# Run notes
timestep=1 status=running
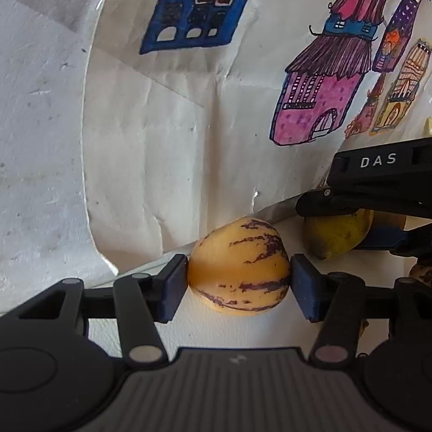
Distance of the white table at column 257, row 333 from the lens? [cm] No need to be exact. 16 cm.
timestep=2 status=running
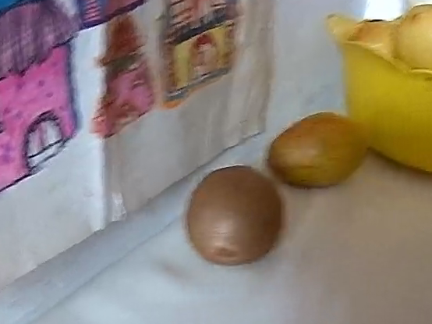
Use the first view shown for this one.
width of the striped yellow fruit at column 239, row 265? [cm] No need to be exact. 5 cm.
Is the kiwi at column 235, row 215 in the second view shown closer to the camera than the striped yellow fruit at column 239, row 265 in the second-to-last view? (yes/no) No.
